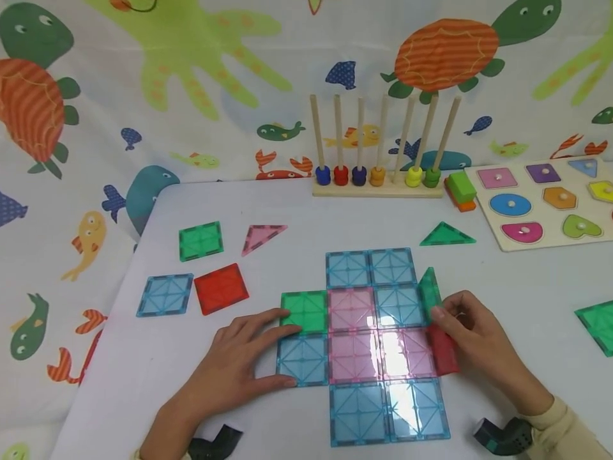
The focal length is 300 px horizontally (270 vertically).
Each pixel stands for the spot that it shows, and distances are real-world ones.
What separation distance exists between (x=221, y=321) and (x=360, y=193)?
1.172 feet

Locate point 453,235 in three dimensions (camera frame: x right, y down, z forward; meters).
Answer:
(0.266, 0.010, 0.511)

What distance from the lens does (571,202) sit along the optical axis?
50.4 cm

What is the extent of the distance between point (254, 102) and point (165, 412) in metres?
0.48

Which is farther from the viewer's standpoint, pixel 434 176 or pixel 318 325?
pixel 434 176

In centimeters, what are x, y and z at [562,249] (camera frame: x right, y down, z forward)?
(44.3, 3.7, 46.2)

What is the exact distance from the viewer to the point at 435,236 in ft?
1.70

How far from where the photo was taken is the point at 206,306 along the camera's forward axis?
510 millimetres

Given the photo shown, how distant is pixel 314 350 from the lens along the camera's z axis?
445 millimetres

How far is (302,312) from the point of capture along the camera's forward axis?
47.9 centimetres

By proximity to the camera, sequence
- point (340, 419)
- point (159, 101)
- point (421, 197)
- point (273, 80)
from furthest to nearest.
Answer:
point (421, 197) → point (159, 101) → point (273, 80) → point (340, 419)

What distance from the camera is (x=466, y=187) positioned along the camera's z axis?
52.3 centimetres

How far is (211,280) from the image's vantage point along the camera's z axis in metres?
0.54

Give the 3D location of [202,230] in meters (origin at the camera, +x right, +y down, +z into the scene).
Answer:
(-0.194, 0.002, 0.602)

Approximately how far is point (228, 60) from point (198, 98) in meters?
0.09

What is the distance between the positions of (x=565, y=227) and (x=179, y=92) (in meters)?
0.69

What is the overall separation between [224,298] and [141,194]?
0.30 meters

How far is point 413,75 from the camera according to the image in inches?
16.92

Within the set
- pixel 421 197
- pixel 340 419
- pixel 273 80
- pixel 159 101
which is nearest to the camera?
pixel 340 419

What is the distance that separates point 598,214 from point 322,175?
0.52m

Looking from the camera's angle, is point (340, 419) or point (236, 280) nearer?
point (340, 419)

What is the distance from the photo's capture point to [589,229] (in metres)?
0.47
